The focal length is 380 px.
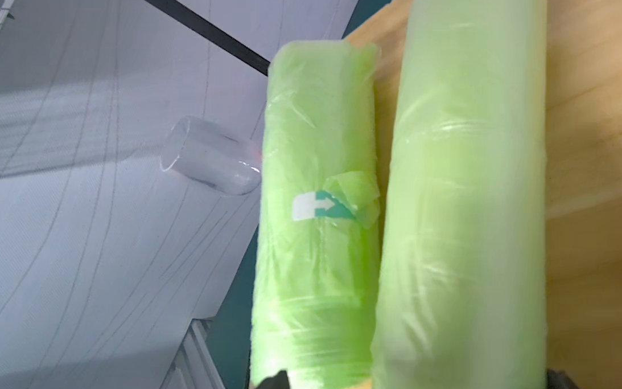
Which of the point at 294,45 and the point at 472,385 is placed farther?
the point at 294,45

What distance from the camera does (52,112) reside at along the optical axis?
0.537 meters

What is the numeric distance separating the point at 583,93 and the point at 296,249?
0.113 meters

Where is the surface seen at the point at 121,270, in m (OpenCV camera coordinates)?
(-0.259, 0.101, 0.637)

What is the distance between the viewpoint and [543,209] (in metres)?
0.096

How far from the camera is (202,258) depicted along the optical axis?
2.242 ft

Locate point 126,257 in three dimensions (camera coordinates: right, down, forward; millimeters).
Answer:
(-251, 83, 633)

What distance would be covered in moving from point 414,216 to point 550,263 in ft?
0.161

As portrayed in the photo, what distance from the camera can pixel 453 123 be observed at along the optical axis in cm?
10.2

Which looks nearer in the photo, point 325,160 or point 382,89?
point 325,160

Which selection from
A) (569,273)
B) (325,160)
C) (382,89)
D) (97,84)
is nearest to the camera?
(569,273)

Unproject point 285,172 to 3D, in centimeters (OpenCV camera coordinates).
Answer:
(-0.8, -0.8, 16.2)

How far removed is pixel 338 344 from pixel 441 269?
0.054m

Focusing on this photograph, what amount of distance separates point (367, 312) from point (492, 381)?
2.31 inches

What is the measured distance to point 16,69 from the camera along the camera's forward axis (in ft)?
1.675

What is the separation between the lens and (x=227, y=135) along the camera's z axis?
453mm

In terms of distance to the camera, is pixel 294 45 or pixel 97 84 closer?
pixel 294 45

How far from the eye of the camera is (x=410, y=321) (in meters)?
0.095

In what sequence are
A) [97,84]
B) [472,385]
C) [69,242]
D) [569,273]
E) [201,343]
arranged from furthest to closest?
[201,343] > [69,242] > [97,84] > [569,273] > [472,385]

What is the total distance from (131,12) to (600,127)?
556 mm

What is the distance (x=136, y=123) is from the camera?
57.6cm

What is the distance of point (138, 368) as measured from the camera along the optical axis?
0.699 metres

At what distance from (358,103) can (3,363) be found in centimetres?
64.5
